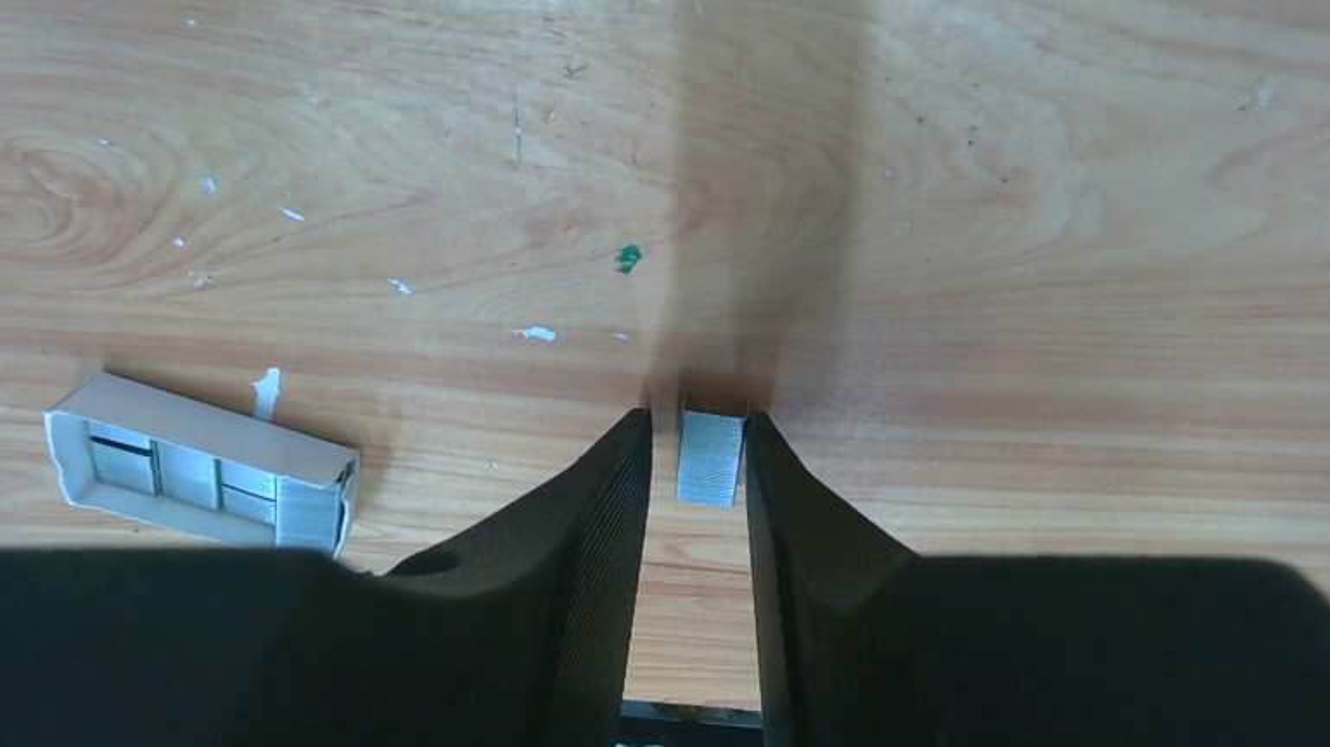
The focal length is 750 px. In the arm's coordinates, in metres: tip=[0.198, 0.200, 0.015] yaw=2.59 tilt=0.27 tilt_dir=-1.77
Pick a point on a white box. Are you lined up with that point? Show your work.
White box: pixel (175, 462)
Going straight down, the gripper lands at: (697, 425)
Offset right in the image ≈ -0.115 m
Offset up in the image ≈ -0.014 m
Image right, in the arm's axes = (cos(yaw), sin(yaw)) = (cos(2.59), sin(2.59)) = (-0.852, 0.524)
Image up, in the arm's axes = (-sin(yaw), cos(yaw)) = (-0.524, -0.852)
Move = offset right × image right + offset up × image up = -0.115 × (-0.852, 0.524) + (-0.014) × (-0.524, -0.852) = (0.105, -0.048) m
Target = tip + move = (0.198, 0.200) + (0.105, -0.048) = (0.303, 0.152) m
Distance to move = √(0.105² + (-0.048)²) = 0.115 m
Lined up (within 0.02 m)? 0.115 ≥ 0.02, so no
